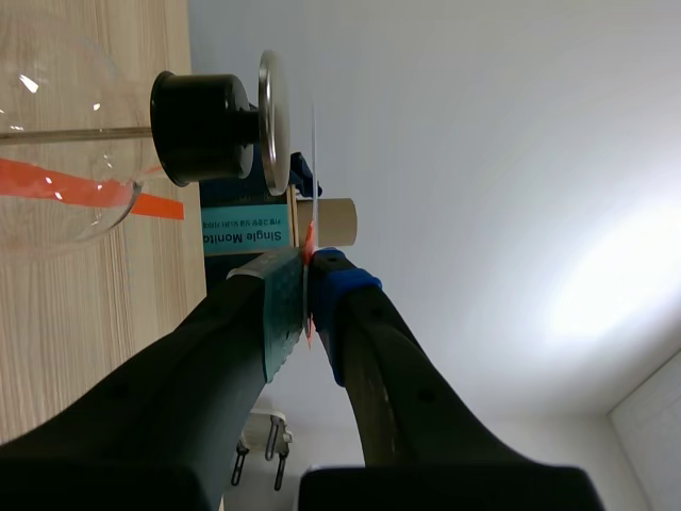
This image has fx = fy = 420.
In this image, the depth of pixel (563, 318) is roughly 161.2 cm.
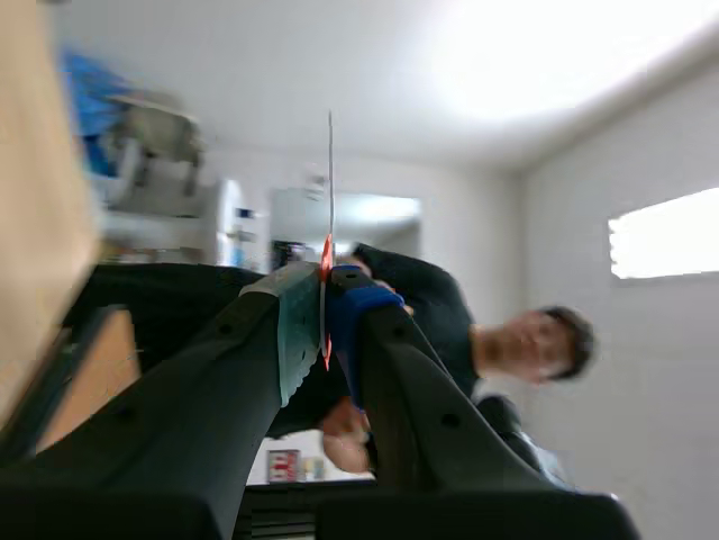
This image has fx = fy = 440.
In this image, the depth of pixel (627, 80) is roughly 160.2 cm.
